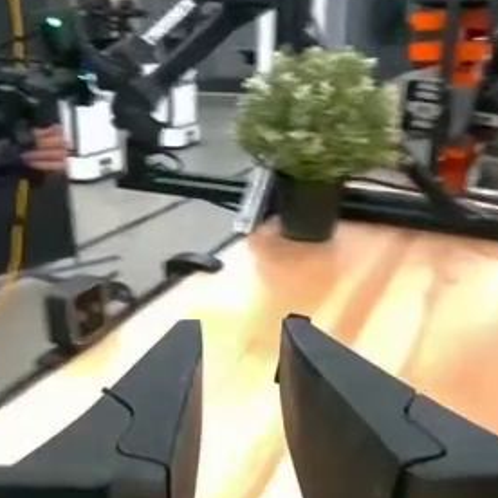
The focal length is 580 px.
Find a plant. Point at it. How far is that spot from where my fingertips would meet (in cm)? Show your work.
Where the fingertips would meet: at (236, 339), depth: about 10.9 cm
Plant: at (316, 125), depth: about 59.8 cm
Ahead = object depth - fingertip depth = 59.8 - 10.9 = 48.9 cm
Right of the fingertips: about 13.1 cm
Down from the fingertips: about -13.8 cm
Straight-line distance = sqrt(ahead^2 + right^2 + down^2) = sqrt(48.9^2 + 13.1^2 + (-13.8)^2) = 52.5 cm
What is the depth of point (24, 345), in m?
2.065
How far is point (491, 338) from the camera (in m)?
0.468
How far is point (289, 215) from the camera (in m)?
0.687
